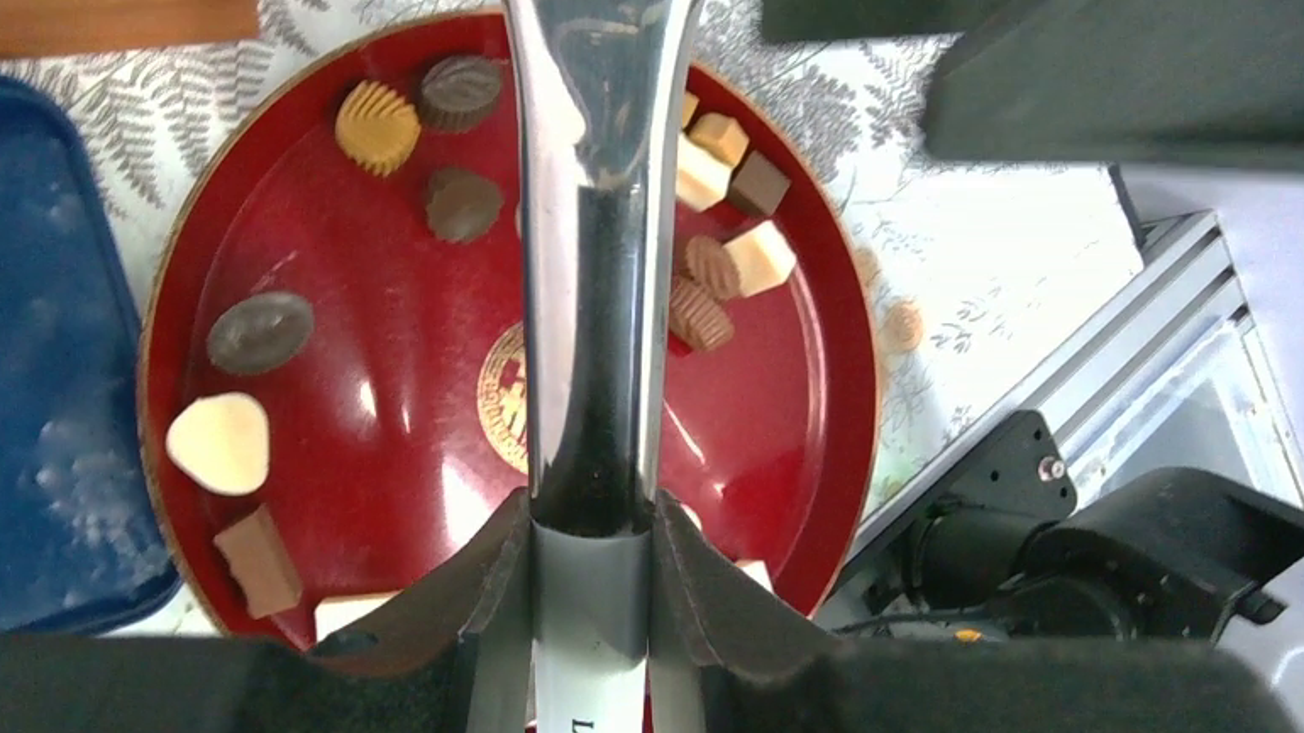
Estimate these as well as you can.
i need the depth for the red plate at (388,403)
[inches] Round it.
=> Close to 11 inches.
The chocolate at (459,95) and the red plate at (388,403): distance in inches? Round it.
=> roughly 5 inches
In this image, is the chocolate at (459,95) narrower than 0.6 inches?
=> no
